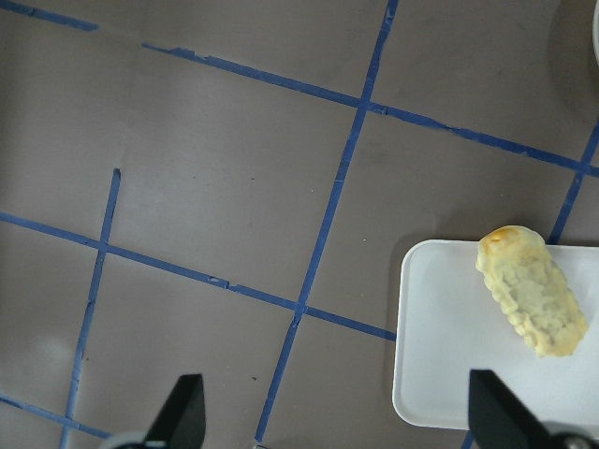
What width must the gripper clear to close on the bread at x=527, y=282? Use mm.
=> Best guess: 67 mm.
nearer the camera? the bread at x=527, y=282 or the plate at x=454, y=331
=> It's the bread.
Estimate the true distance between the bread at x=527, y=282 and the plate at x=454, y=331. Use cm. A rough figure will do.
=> Best guess: 10 cm.
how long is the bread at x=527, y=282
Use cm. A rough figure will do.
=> around 15 cm
